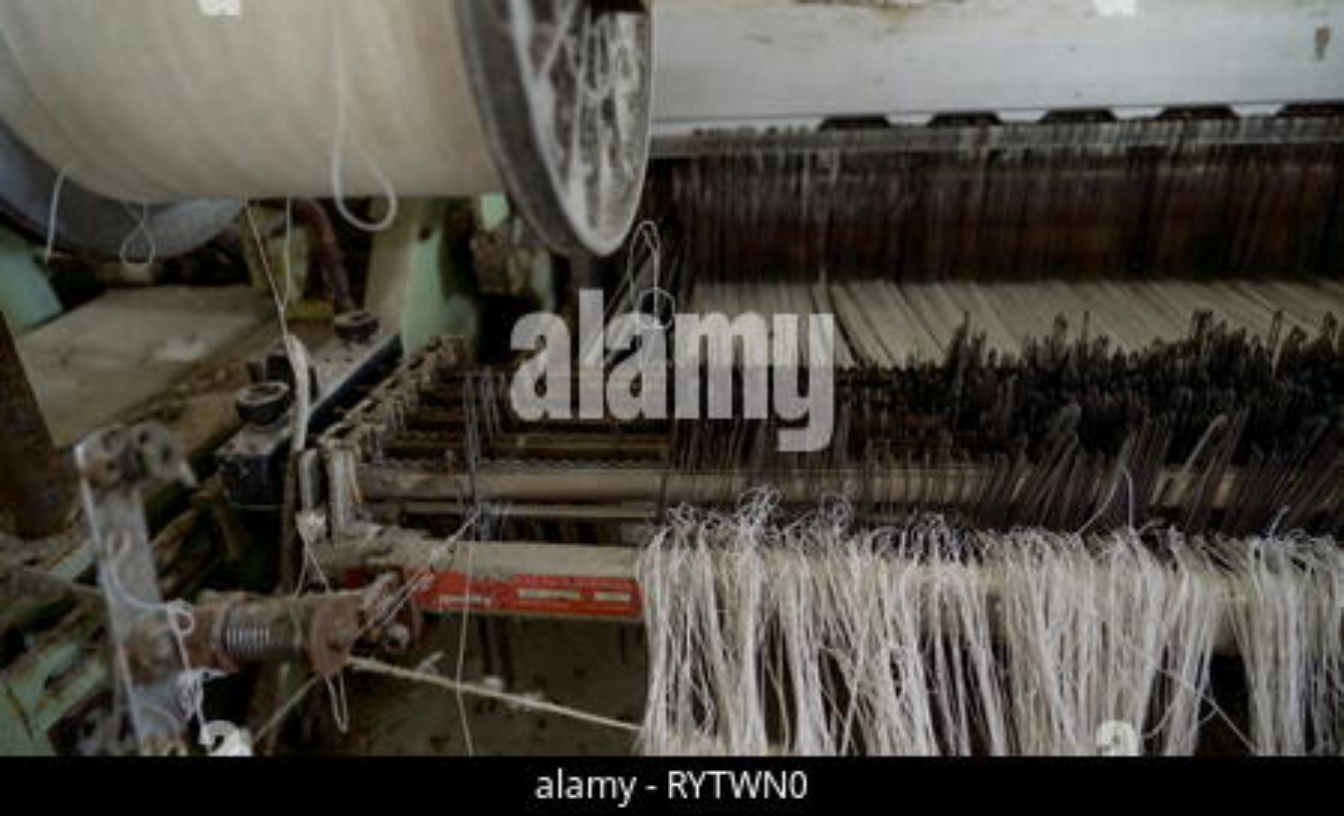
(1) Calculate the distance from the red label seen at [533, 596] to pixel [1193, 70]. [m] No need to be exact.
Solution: 0.73
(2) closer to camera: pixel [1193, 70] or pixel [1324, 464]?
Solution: pixel [1324, 464]
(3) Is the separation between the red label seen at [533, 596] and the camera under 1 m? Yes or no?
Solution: Yes.
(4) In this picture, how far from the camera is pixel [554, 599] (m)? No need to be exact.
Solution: 0.60
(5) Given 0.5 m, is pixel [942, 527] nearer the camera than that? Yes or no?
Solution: No.
